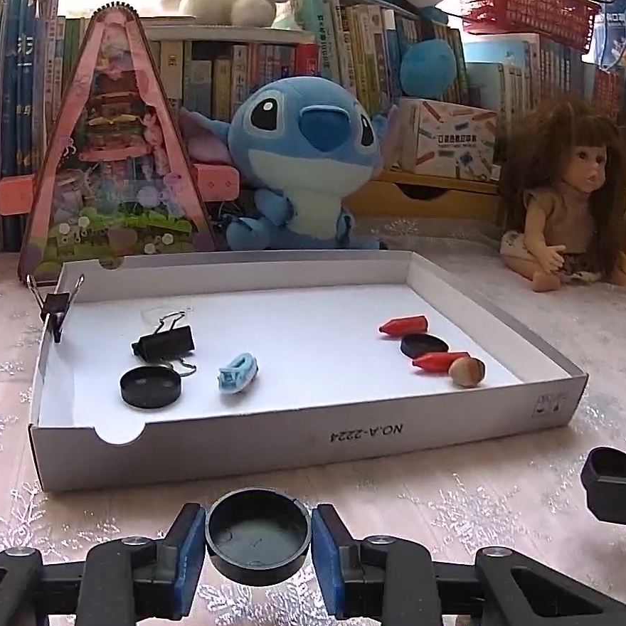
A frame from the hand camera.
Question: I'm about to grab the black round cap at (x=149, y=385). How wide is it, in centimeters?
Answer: 3.4

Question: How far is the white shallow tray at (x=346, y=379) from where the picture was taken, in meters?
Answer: 0.319

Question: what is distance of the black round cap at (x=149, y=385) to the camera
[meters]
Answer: 0.288

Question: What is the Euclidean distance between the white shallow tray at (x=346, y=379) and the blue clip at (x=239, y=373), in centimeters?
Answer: 7.0

